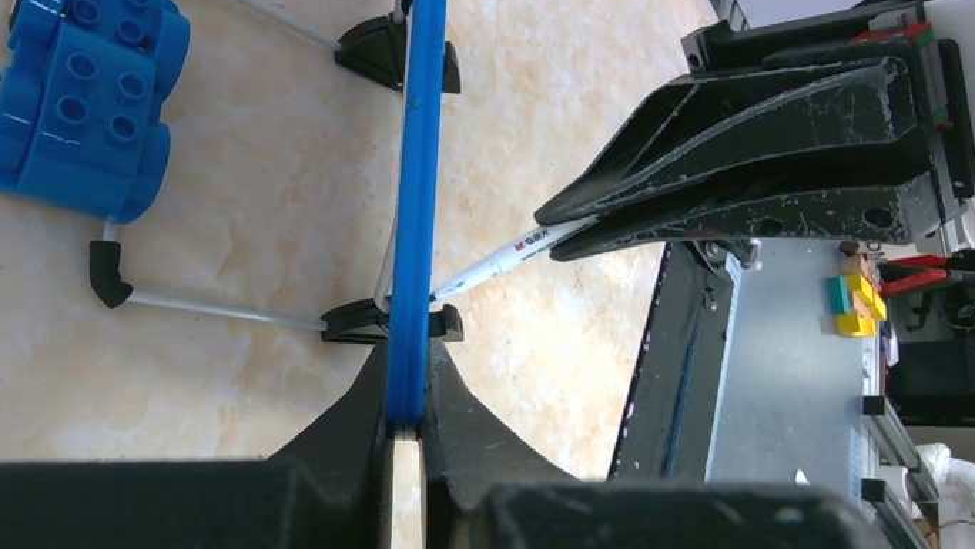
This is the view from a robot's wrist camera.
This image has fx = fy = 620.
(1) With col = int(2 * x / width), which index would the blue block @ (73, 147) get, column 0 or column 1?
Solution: column 0
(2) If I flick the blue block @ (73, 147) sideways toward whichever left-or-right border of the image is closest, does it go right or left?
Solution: left
